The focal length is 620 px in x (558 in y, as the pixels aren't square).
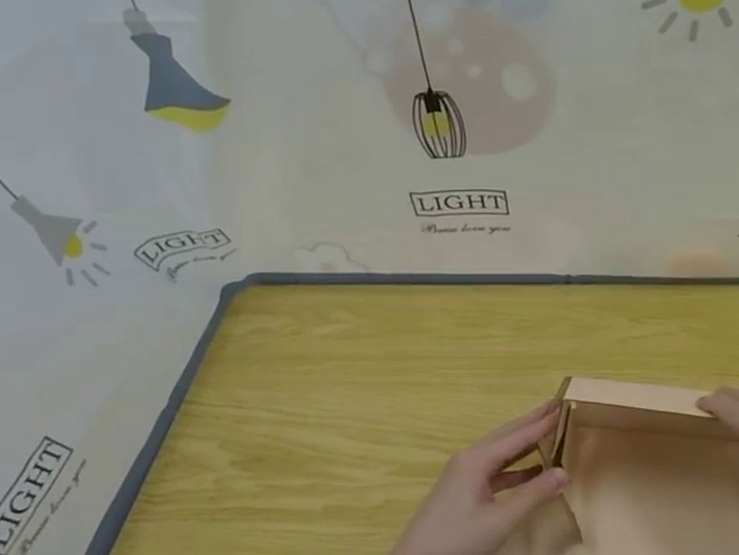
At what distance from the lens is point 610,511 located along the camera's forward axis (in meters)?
0.46

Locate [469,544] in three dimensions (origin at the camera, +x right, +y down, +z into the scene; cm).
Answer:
(6.2, 18.6, 37.3)

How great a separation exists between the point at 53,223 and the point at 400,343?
0.32m

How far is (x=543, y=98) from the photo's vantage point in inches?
18.38

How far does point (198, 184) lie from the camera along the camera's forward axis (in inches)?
23.44

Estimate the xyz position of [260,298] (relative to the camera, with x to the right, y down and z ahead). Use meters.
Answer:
(-0.120, 0.029, 0.737)

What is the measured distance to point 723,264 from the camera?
0.54 metres

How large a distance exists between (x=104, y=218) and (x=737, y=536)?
1.958 feet

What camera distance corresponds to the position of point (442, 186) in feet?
1.86

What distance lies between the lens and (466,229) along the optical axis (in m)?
0.60

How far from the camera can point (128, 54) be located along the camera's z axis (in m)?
0.49

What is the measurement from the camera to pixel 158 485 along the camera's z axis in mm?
610

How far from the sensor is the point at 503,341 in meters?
0.61

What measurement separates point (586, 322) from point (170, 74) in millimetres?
427

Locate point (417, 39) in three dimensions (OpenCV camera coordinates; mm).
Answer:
(37, -189, 462)
